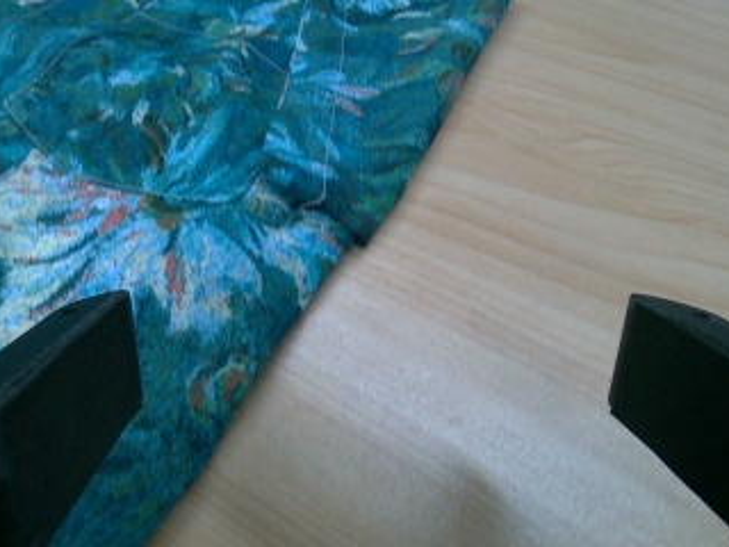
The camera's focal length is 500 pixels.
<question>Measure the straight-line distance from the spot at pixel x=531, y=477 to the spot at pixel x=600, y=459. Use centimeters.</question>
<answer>1.9 cm.</answer>
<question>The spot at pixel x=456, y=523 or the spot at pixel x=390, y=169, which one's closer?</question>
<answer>The spot at pixel x=456, y=523.</answer>
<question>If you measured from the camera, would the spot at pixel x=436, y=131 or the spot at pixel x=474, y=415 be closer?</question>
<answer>The spot at pixel x=474, y=415.</answer>
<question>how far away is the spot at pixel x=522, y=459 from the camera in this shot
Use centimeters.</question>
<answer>12.5 cm.</answer>
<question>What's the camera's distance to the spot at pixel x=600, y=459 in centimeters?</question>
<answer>12.7 cm.</answer>
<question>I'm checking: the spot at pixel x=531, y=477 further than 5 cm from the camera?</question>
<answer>Yes.</answer>
